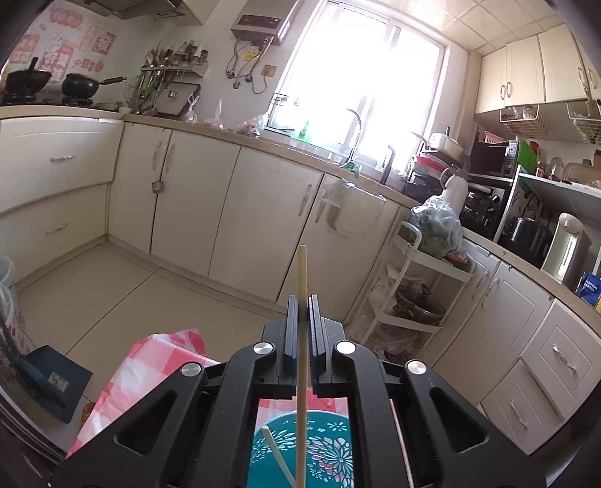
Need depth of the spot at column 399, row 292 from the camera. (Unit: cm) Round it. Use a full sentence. The z-distance from the camera to the spot at column 399, row 292 is 93 cm.
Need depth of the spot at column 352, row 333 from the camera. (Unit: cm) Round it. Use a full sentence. The z-distance from the camera to the spot at column 352, row 333 is 96 cm.
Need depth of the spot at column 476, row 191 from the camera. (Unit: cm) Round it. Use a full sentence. The z-distance from the camera to the spot at column 476, row 191 is 107 cm.
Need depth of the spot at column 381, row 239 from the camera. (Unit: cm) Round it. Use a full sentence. The z-distance from the camera to the spot at column 381, row 239 is 100 cm.
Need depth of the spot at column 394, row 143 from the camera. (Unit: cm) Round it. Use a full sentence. The z-distance from the camera to the spot at column 394, row 143 is 142 cm.
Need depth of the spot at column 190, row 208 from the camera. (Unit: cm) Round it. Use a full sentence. The z-distance from the camera to the spot at column 190, row 208 is 100 cm.
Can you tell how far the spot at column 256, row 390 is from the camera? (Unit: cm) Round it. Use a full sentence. In camera coordinates, the spot at column 256, row 390 has a depth of 6 cm.
